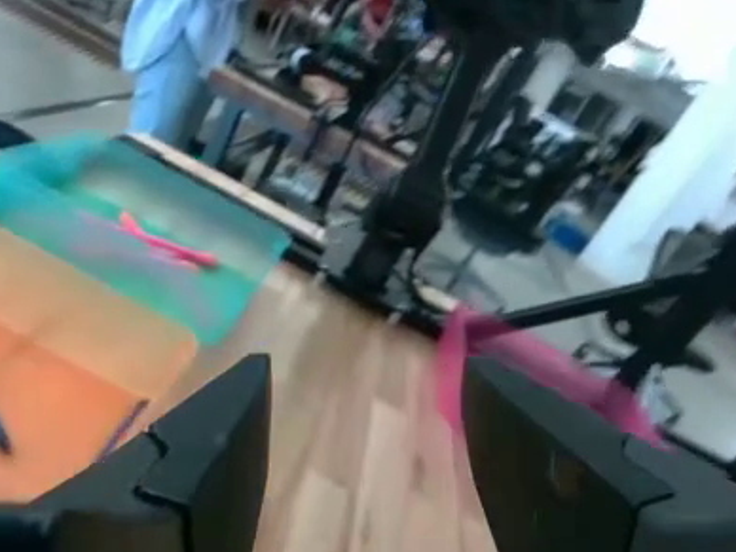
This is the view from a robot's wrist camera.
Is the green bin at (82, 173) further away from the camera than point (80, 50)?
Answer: No
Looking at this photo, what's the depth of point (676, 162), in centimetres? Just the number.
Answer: 428.8
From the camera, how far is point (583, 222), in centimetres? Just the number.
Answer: 483.5
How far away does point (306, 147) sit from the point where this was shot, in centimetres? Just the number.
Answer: 182.4
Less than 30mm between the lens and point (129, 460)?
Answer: No
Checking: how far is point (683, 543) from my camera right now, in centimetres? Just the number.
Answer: 5.6
